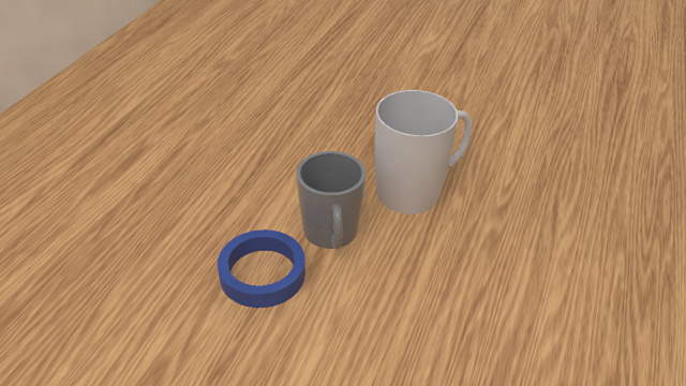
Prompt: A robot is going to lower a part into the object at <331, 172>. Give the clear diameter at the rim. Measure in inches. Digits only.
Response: 3

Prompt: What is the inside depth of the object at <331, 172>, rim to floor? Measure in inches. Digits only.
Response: 3

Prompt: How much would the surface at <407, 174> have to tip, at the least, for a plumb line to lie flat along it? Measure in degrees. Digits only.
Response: 3

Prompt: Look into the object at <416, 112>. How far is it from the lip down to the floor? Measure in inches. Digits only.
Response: 5

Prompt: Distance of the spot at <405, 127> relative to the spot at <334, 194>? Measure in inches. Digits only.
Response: 7

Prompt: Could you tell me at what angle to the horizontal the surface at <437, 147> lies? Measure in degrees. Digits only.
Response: 89

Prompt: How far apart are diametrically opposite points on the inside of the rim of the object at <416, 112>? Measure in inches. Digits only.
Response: 4

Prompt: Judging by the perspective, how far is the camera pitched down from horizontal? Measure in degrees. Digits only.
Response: 41

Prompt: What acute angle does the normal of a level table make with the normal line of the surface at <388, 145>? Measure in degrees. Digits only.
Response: 89

